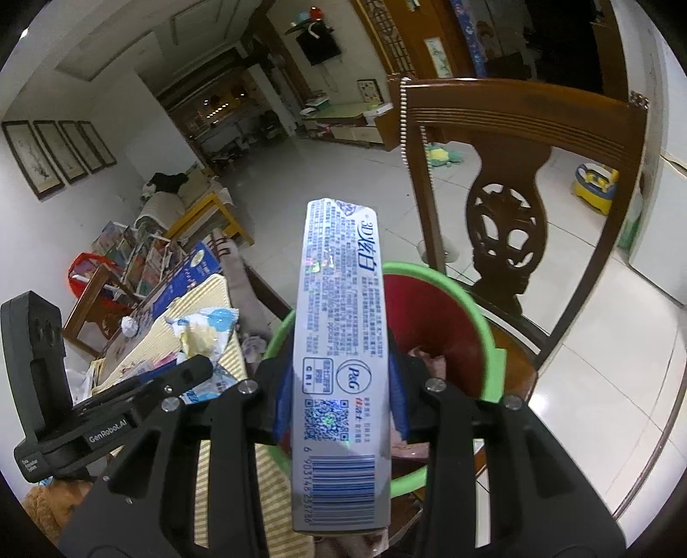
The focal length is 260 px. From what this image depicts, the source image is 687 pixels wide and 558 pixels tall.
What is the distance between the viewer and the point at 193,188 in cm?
292.7

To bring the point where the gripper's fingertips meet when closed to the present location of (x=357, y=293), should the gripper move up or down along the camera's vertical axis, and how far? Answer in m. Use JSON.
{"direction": "up", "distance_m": 0.026}

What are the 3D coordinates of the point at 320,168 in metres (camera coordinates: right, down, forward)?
(-0.223, -1.084, 2.703)

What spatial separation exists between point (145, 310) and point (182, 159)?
3.287 meters

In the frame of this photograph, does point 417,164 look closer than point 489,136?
No

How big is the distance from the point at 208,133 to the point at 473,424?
603.4 centimetres

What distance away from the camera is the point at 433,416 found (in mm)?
65

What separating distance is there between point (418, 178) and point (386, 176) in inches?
65.95

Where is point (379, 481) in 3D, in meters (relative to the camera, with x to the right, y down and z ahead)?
(0.014, 0.078, 0.073)

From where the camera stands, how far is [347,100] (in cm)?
281.2

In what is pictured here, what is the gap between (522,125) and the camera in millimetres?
243

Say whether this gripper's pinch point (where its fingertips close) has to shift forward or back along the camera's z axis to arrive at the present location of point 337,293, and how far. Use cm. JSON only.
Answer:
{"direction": "back", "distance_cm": 2.4}

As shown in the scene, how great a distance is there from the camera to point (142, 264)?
1353mm

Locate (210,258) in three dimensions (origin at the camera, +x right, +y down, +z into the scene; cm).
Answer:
(-33.5, -2.7, 61.7)

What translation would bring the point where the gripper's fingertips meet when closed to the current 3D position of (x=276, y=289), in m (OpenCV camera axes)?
(-0.424, 0.094, 1.556)

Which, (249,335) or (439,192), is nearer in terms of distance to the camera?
(249,335)

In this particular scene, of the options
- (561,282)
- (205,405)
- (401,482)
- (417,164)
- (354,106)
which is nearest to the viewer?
(205,405)

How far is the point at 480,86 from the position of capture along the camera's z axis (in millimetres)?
260

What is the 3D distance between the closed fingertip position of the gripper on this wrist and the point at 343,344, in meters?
0.033

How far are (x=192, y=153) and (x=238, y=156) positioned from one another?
2.174 m

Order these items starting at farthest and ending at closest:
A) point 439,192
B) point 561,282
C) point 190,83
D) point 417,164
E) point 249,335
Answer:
point 190,83
point 439,192
point 561,282
point 417,164
point 249,335

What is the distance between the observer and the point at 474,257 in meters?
0.475

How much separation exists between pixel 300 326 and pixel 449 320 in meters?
0.218

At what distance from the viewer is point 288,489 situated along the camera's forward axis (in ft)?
0.654

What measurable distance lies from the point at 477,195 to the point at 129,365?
90.0 cm

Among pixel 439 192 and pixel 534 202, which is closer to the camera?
pixel 534 202

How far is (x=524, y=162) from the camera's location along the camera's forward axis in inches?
10.98
